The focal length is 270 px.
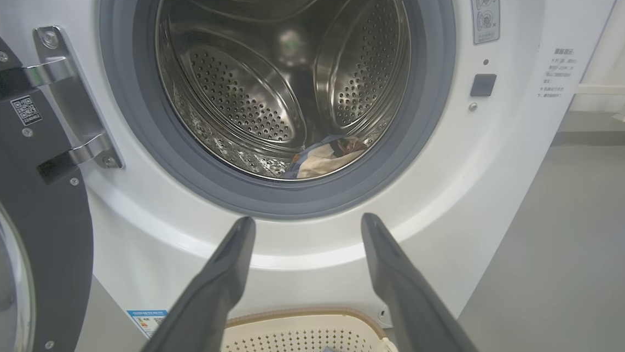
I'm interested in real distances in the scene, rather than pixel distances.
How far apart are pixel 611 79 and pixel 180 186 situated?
177.1 cm

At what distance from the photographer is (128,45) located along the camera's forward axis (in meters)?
0.233

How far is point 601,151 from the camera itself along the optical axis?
40.77 inches

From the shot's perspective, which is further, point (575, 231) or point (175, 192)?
point (575, 231)

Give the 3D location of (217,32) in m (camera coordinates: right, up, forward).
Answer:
(-0.188, 0.286, 0.527)

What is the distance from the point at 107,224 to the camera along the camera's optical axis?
31.8 centimetres

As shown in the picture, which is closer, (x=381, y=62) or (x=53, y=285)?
(x=53, y=285)

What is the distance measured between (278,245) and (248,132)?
0.367 meters

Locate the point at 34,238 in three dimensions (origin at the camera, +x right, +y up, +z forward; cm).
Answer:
(-22.8, -5.1, 21.0)

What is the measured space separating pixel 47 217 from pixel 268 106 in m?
0.465

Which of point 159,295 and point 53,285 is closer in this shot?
point 53,285

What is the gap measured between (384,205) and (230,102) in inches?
17.48

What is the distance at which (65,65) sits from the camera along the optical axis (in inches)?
8.94

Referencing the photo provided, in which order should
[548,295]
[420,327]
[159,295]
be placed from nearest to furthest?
[420,327]
[159,295]
[548,295]

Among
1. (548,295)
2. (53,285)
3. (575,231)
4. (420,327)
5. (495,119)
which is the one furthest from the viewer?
(575,231)

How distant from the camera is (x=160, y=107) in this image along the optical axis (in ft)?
0.983

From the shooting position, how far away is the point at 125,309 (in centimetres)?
41.5

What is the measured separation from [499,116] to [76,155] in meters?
0.431

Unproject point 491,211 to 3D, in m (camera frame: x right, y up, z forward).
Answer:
(0.235, -0.047, 0.344)

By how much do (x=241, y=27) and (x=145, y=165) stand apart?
0.356 m

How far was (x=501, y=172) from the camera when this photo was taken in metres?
0.310

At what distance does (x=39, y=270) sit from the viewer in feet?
0.708

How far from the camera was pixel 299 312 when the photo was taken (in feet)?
1.368
